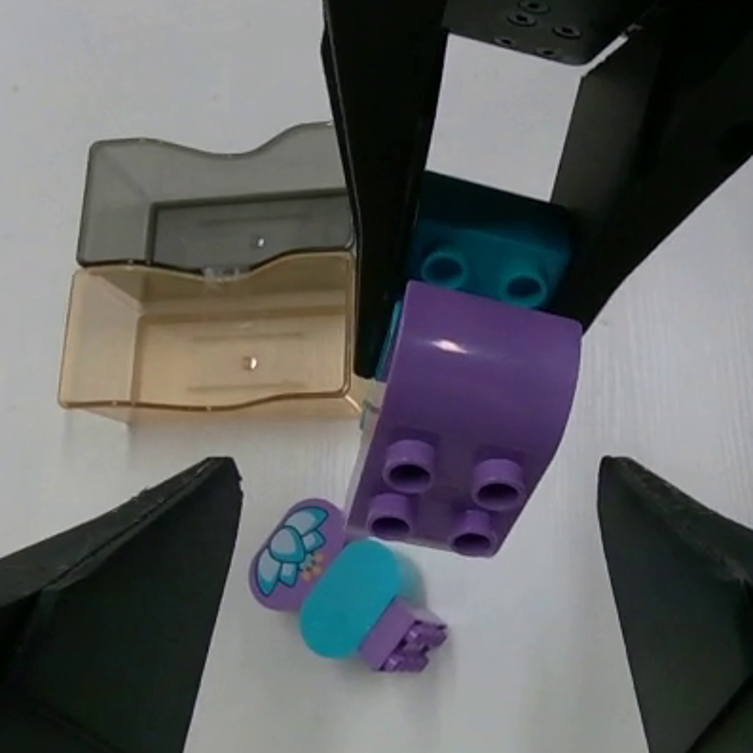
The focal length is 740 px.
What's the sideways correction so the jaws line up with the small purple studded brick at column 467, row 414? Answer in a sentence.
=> To line the gripper up with the small purple studded brick at column 467, row 414, it needs to move 1.0 centimeters right.
